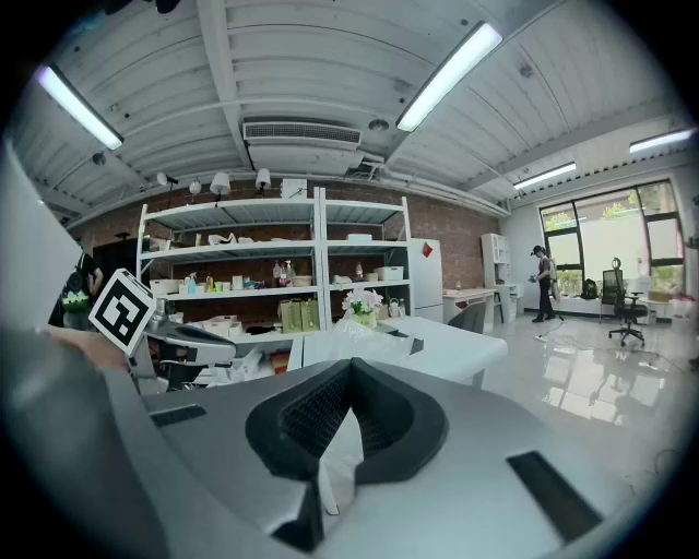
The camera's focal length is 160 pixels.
what is distance of point <220, 280> to the camera
a) 1.8 m
b) 1.0 m
Answer: a
What is the depth value of point <326, 129>?
a) 1.4 m
b) 3.9 m
c) 2.3 m
Answer: a
farther from camera: point <306, 203> or point <243, 197>?
a) point <243, 197>
b) point <306, 203>
Answer: a
